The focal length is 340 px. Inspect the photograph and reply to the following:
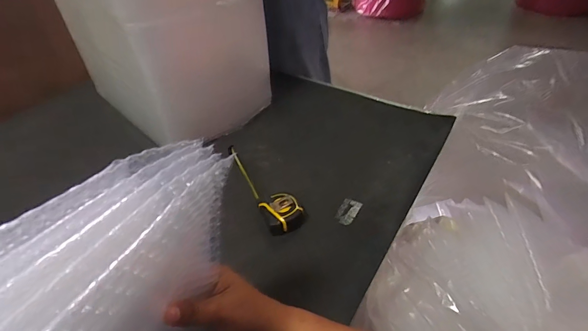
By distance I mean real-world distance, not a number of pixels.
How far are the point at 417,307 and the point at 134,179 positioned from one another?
393 mm

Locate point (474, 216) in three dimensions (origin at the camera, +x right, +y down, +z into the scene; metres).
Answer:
(0.329, 0.094, 0.625)

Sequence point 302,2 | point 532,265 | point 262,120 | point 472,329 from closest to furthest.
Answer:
1. point 472,329
2. point 532,265
3. point 262,120
4. point 302,2

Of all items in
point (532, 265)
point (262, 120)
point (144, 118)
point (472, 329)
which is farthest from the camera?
point (262, 120)

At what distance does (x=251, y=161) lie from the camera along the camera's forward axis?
1.996 feet

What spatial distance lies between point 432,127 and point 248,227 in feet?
1.161

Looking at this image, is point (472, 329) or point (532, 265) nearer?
point (472, 329)

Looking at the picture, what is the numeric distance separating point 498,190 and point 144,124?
113.3 centimetres

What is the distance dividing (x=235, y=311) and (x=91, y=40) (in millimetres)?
551

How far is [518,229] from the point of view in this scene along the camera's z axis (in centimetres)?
57.4

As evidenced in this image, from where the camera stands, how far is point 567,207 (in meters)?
0.732

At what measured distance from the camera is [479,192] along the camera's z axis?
130.1cm

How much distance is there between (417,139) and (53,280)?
53.1 centimetres

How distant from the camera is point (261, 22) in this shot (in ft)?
2.066

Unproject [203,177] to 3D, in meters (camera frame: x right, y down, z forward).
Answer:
(-0.060, 0.008, 0.229)

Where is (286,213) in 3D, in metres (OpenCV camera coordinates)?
(-0.010, 0.067, 0.476)

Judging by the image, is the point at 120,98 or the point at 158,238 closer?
the point at 158,238

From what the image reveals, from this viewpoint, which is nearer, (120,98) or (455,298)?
(455,298)

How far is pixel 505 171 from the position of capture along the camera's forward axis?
106.3cm

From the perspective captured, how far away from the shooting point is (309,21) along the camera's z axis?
31.96 inches

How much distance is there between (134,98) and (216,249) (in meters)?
0.407

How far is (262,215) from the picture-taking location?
1.629 feet

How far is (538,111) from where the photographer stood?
68.6cm
